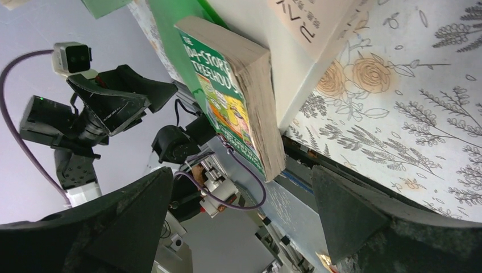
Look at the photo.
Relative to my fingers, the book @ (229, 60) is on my left.
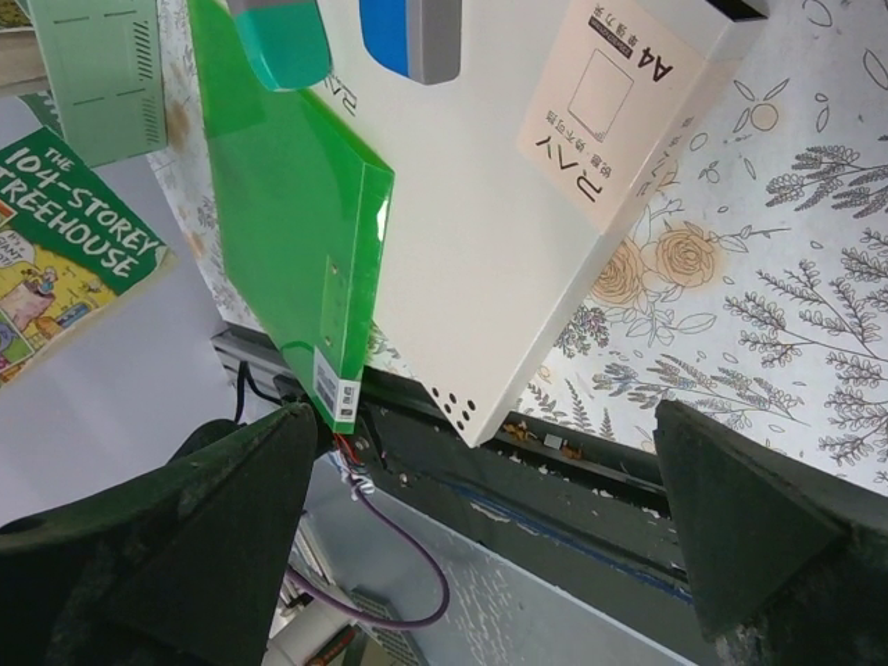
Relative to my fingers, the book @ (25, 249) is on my left.
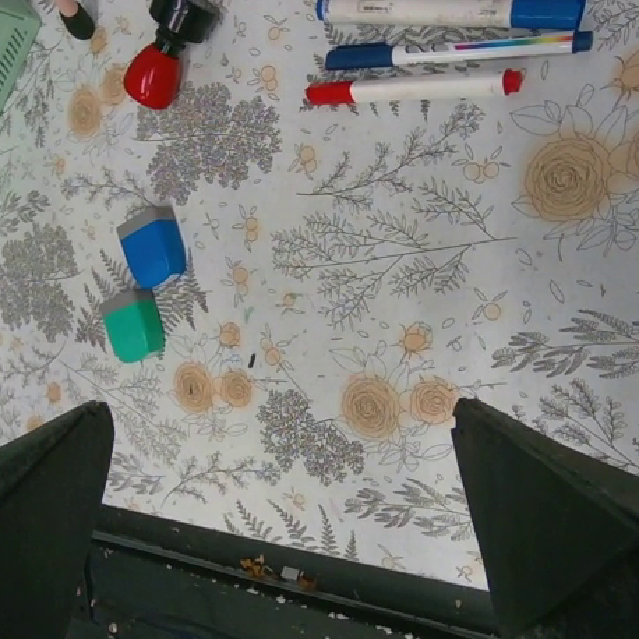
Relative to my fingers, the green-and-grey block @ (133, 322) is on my left.
